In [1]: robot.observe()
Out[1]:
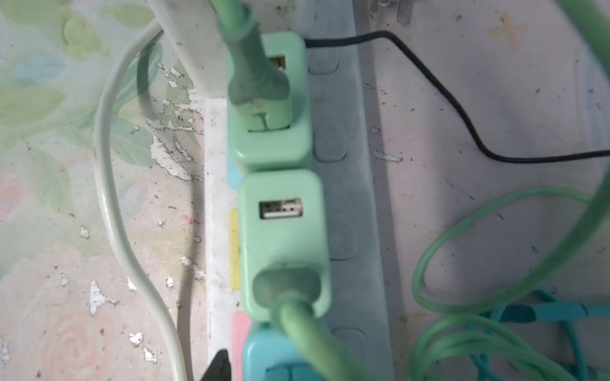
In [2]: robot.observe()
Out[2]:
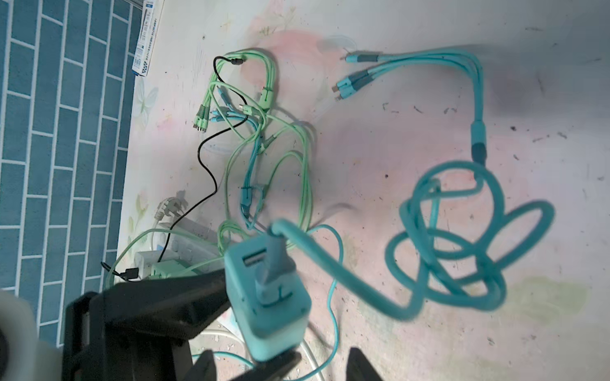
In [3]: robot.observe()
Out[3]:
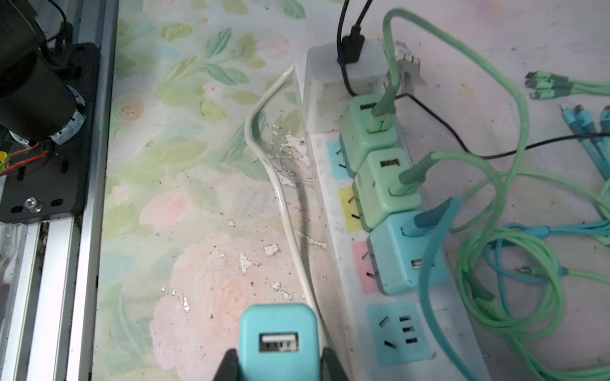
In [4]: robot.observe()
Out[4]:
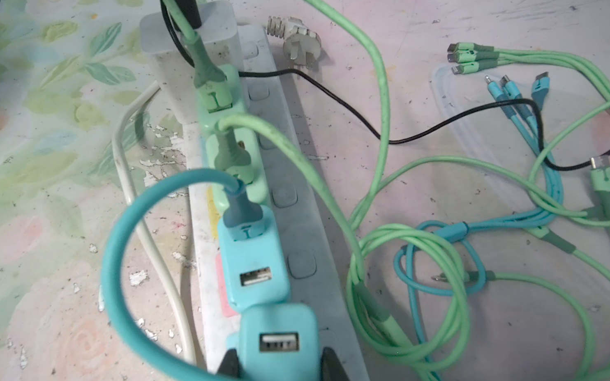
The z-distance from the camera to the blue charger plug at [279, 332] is 3 inches.
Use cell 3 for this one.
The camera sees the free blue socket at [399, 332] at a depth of 7 inches.
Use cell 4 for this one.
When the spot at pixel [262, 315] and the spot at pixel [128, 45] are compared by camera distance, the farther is the spot at pixel [128, 45].
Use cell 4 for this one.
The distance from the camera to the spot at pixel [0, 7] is 11 inches.
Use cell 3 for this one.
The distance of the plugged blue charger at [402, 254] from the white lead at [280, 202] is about 5 inches.
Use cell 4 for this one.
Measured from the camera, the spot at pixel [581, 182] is 9 inches away.
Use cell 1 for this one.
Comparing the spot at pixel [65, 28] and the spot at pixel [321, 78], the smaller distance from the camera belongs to the spot at pixel [321, 78].
